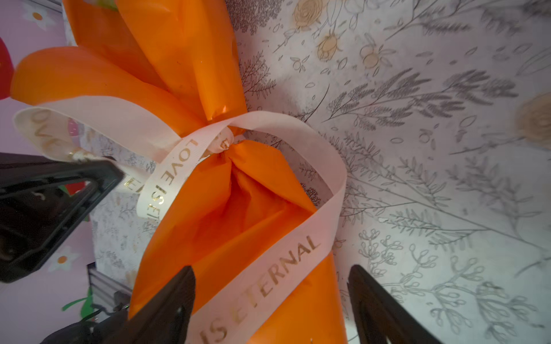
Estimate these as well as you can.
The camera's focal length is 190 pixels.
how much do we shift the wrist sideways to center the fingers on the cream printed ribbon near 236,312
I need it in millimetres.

left: 18 mm

